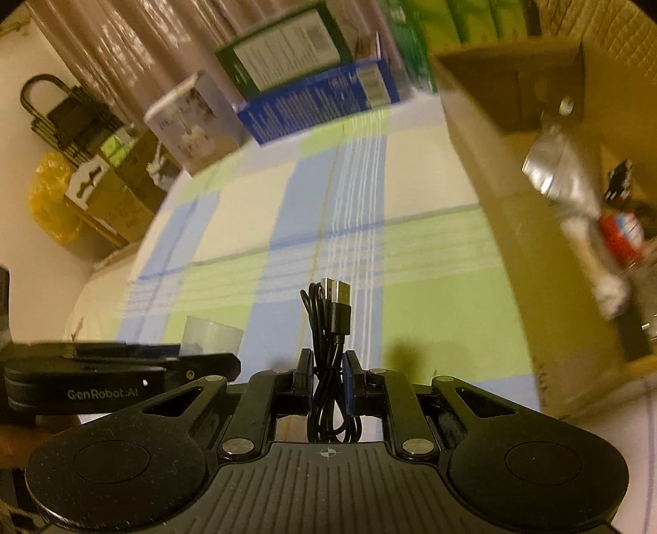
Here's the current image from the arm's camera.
Input: Quick one: depth of the surface at (87, 215), in cm? Just the number.
Output: 110.7
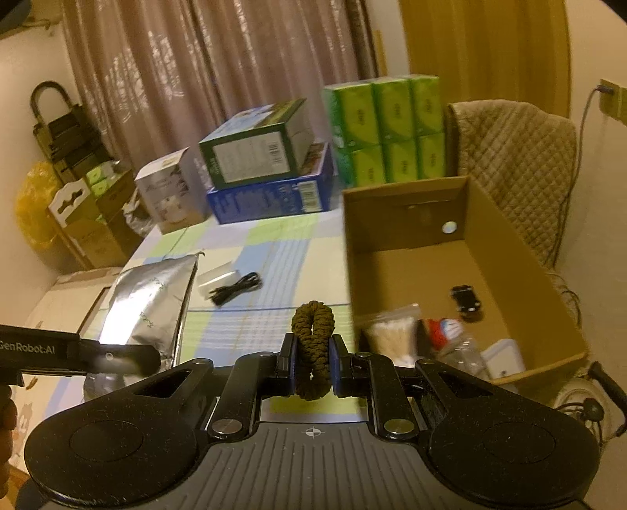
Input: Quick one: depth of the surface at (189, 109), in cm? Just the number.
Output: 141.7
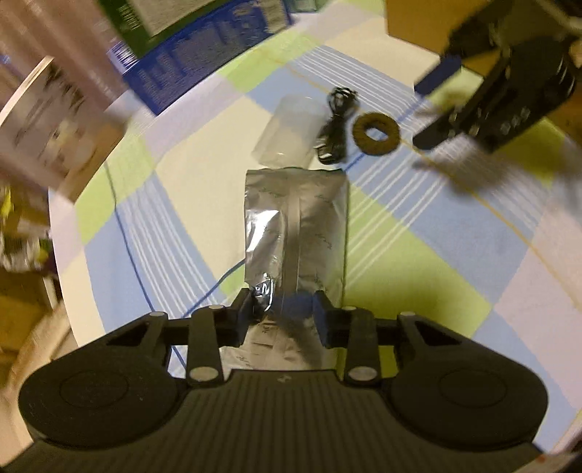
Input: Quick one: depth of the surface at (254, 151), in cm? Just the number.
Output: 27.0
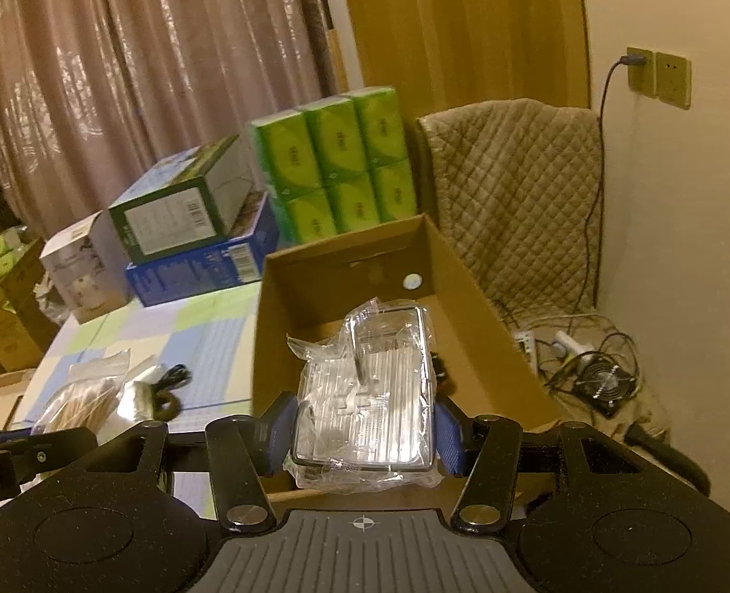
Input: Quick one: depth of the surface at (227, 133), in cm? Just the number.
Output: 148.6
